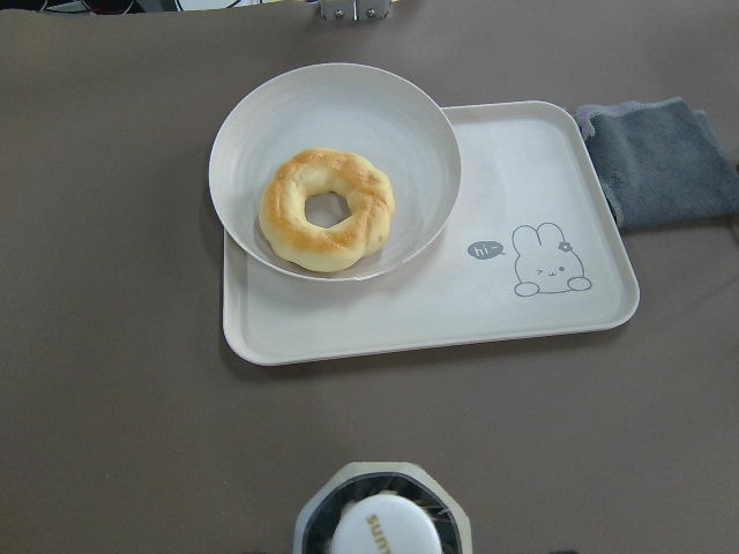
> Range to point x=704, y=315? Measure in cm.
40.2 centimetres
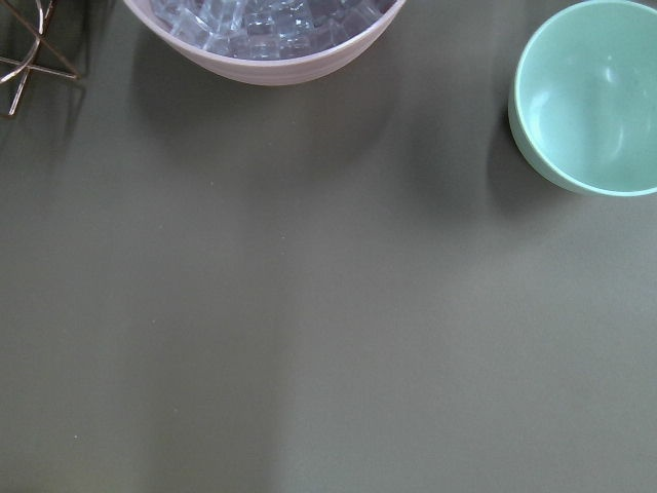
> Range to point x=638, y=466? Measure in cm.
33.7 centimetres
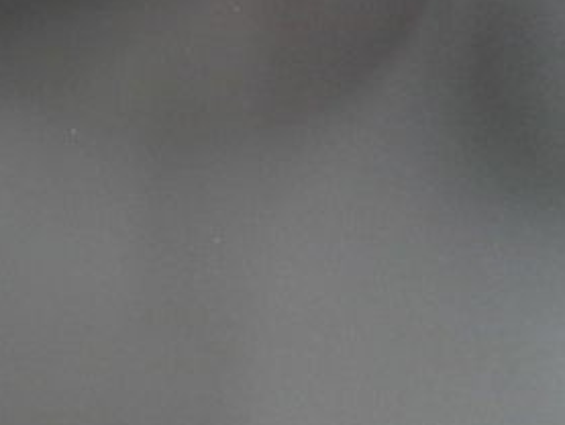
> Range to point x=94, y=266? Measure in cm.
34.7 centimetres
